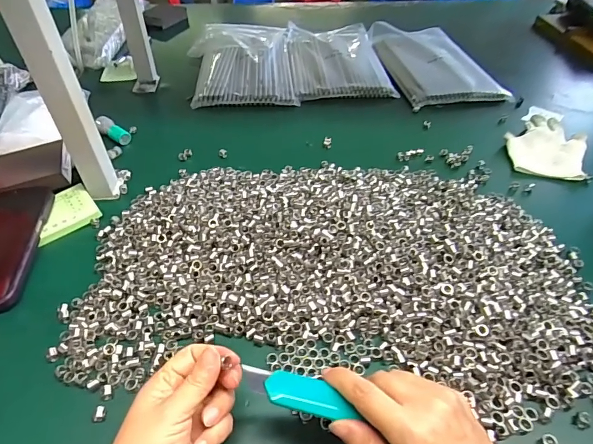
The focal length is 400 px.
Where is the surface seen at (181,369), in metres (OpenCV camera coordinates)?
(-0.083, 0.106, 0.285)

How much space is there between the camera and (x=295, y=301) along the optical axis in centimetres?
38.3

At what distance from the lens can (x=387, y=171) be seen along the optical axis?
1.779 feet

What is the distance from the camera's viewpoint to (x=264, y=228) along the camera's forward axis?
43.4cm

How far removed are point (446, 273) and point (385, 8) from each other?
94.2 cm

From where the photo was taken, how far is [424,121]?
66.0 cm

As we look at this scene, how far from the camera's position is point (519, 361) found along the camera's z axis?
34.2 centimetres

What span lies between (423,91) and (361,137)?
0.176 m

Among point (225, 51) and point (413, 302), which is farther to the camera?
point (225, 51)

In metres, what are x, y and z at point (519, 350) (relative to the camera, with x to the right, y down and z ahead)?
(0.195, 0.112, 0.346)

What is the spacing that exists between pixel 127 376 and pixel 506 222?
1.414 ft

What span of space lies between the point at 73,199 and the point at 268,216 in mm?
255

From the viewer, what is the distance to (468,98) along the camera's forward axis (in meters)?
0.707

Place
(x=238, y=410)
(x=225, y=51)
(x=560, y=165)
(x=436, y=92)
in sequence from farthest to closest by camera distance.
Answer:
(x=225, y=51), (x=436, y=92), (x=560, y=165), (x=238, y=410)

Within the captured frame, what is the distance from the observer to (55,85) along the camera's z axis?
405 mm

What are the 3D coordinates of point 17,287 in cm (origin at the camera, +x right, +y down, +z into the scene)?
(-28.0, 6.6, 39.8)

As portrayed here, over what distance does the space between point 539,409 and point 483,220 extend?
0.210 metres

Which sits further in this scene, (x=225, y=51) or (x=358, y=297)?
(x=225, y=51)

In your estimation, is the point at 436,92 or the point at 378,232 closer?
the point at 378,232

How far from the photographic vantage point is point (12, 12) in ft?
1.155

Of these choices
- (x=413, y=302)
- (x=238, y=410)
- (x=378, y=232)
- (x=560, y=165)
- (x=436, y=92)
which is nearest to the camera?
(x=238, y=410)

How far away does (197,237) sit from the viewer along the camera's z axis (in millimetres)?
443

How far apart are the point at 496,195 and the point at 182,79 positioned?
23.48 inches
